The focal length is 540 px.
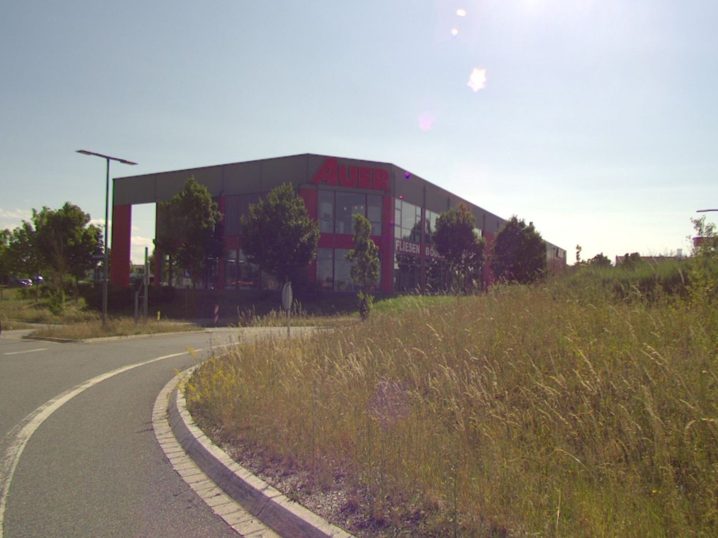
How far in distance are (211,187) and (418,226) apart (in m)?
19.2

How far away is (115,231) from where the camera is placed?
53511 mm

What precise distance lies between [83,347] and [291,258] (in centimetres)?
1801

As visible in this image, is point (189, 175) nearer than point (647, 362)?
No

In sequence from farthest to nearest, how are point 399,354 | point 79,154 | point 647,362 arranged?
point 79,154
point 399,354
point 647,362

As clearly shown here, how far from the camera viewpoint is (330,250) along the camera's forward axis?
43.2 m

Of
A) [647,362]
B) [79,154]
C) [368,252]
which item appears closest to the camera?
[647,362]

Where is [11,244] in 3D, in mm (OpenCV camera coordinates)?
(-28853, -1979, 45526)

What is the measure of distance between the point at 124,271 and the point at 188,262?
18534mm

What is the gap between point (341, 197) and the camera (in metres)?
48.0

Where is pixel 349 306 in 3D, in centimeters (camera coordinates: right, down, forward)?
(-68, 260, 3824)

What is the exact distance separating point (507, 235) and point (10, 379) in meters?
53.7

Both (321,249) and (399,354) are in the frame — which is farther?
(321,249)

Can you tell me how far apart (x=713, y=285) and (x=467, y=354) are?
402 centimetres

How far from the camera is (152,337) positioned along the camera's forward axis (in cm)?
2072

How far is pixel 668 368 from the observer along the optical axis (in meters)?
5.70

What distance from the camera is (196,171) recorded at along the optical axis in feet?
159

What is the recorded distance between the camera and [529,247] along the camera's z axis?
192 ft

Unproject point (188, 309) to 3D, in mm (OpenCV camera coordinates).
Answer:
(-12195, 2847, 38942)

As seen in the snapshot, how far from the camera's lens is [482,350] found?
758 cm

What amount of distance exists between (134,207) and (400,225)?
85.3ft

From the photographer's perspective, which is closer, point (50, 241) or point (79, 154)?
point (79, 154)

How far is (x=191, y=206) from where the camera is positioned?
38907 mm
